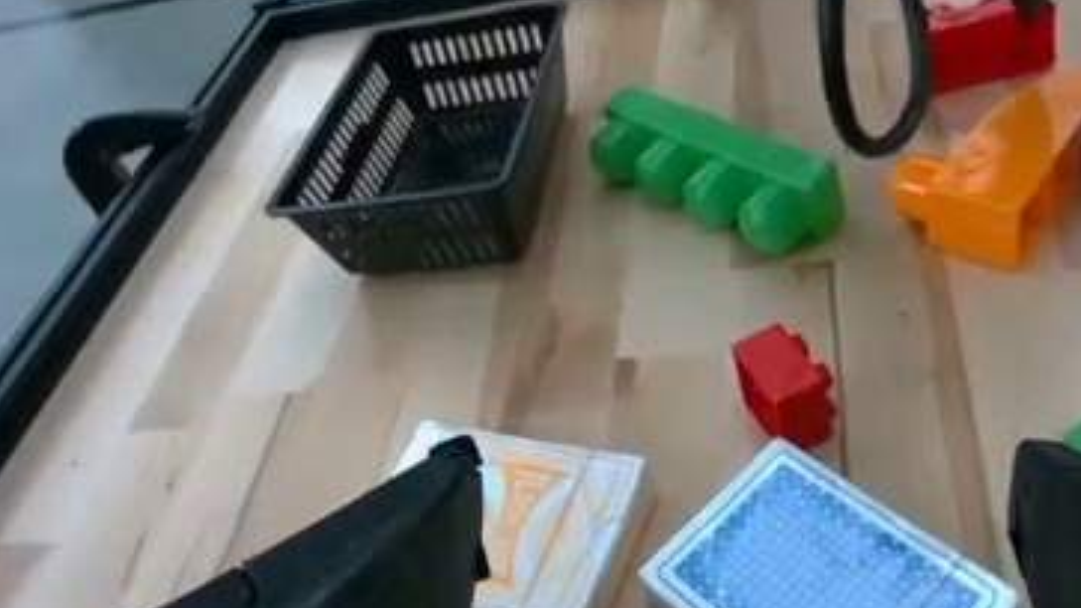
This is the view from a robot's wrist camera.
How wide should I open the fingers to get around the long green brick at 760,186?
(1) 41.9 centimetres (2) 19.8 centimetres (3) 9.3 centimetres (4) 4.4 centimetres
(4) 4.4 centimetres
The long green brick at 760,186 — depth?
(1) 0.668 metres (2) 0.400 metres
(2) 0.400 metres
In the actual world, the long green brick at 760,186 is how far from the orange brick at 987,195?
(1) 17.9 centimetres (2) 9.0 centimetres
(2) 9.0 centimetres
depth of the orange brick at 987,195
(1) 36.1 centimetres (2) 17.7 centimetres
(1) 36.1 centimetres
